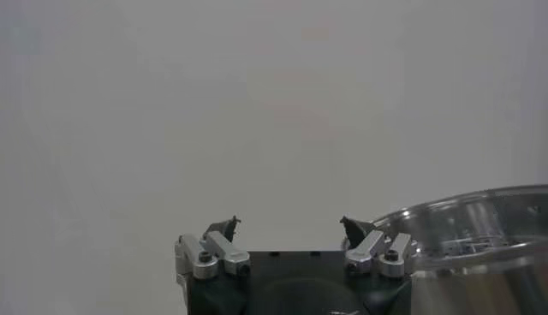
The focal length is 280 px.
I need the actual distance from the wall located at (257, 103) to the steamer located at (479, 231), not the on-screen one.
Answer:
46.0 centimetres
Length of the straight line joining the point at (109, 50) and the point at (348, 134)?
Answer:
51.9 centimetres
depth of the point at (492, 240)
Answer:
43.3 centimetres
